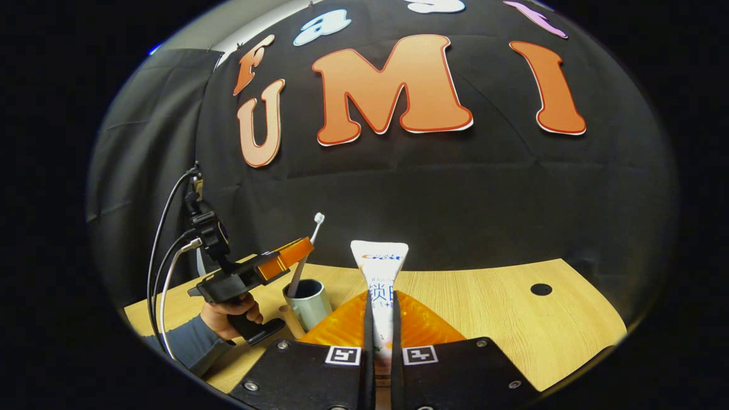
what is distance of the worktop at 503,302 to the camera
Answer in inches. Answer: 10.3
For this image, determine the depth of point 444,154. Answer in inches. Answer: 14.2
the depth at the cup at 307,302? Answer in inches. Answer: 9.9
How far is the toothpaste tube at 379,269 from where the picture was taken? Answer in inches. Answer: 5.9
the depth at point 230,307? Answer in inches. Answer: 6.9
